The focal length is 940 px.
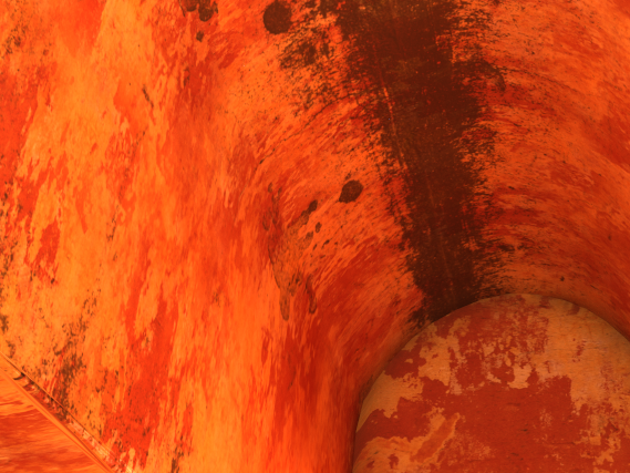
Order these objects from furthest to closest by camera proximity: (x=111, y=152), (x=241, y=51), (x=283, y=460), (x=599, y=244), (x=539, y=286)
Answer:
(x=539, y=286), (x=599, y=244), (x=283, y=460), (x=241, y=51), (x=111, y=152)

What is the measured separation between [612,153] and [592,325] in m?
1.73

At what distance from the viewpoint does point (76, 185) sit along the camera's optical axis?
315 centimetres

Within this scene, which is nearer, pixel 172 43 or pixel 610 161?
pixel 172 43

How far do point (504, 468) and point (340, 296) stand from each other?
4.85 feet

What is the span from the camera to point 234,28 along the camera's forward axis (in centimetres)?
429

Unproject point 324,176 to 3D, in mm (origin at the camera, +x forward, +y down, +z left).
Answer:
(5147, -307, -50)

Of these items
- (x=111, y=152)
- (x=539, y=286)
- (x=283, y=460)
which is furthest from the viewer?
(x=539, y=286)

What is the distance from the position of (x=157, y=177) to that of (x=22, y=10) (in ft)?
2.82

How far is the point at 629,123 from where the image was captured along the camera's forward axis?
462 cm

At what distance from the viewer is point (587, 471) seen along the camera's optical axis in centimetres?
561

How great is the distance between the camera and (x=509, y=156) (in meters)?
5.52

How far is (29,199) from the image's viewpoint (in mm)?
2895

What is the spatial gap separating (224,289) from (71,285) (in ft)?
4.03

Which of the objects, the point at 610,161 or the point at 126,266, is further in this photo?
the point at 610,161

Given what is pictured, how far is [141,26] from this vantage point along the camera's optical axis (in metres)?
3.71

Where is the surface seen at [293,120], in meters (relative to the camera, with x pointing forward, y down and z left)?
(4.80, -0.55, 0.09)

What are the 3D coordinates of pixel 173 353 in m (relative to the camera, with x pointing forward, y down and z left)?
(3.67, 0.42, 0.47)

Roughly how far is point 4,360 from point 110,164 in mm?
870

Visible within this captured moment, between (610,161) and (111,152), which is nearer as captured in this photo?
(111,152)

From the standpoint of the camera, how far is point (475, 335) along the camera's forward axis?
21.2ft

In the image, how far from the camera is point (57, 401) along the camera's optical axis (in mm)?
2895

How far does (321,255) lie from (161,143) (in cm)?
176
